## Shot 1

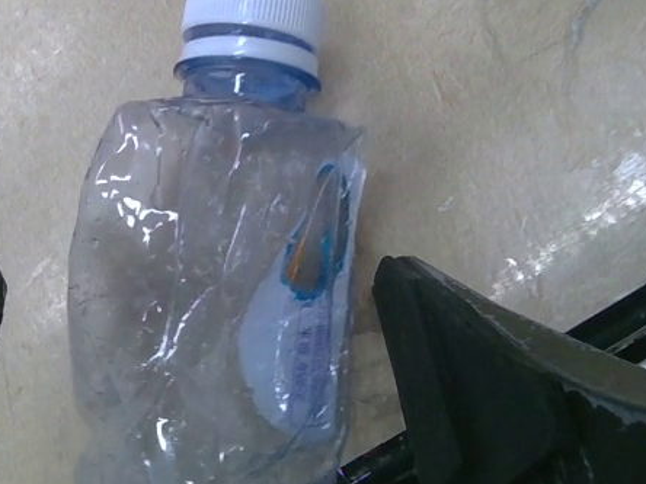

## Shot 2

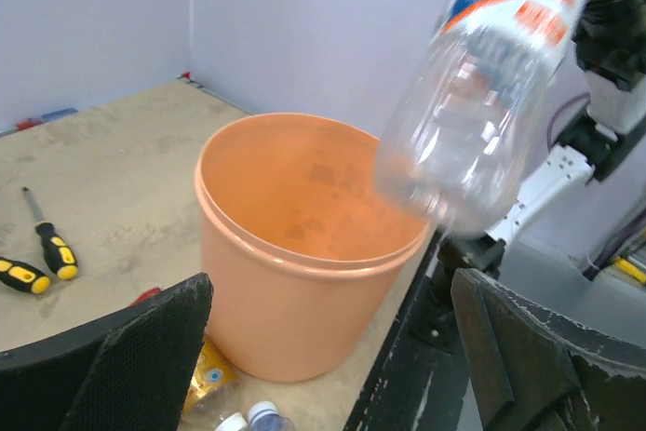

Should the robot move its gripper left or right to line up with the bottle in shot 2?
right

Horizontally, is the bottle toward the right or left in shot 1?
left

